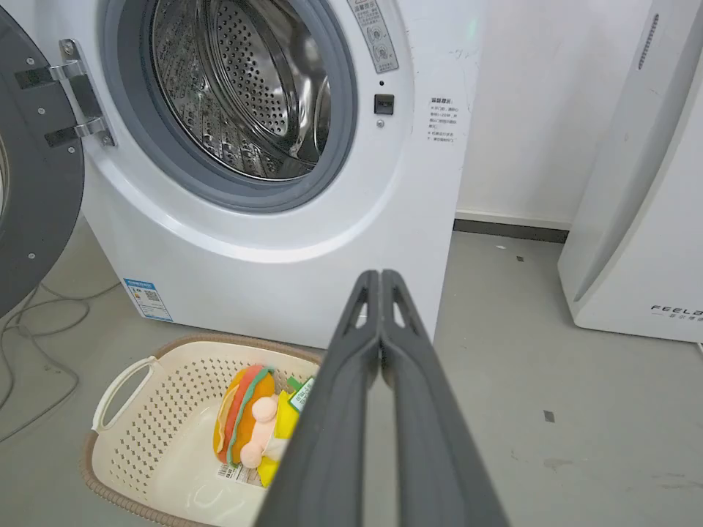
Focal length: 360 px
Q1. Find the real distance, not the image one, between the point at x=614, y=235 and the point at x=91, y=495. I need it in meters. Use a full sentence.
A1. The point at x=614, y=235 and the point at x=91, y=495 sit about 0.955 m from each other.

Q2. Find the real distance, not the image one, between the point at x=108, y=285 and the point at x=587, y=384. I need it in meters. Use a full sentence.
A2. The 3D distance between the point at x=108, y=285 and the point at x=587, y=384 comes to 1.102 m.

Q3. How far back from the lens is the point at x=614, y=235 (meters)? Use a full sentence.
A3. Relative to the camera, the point at x=614, y=235 sits at a depth of 0.622 m.

Q4. Is the point at x=108, y=285 more in the foreground than the point at x=589, y=391? Answer yes or no.
A4. No

Q5. Find the distance between the point at x=91, y=495 and the camera. I need it in meters. Use a full sentence.
A5. The range from the camera to the point at x=91, y=495 is 0.543 m.

Q6. How far back from the lens is the point at x=222, y=292 (meters)? Use a full sentence.
A6. The point at x=222, y=292 lies at roughly 0.661 m from the camera.

Q7. Give the depth of the point at x=587, y=384 relative to the camera. I need it in meters. Use a full sentence.
A7. The point at x=587, y=384 lies at roughly 0.645 m from the camera.

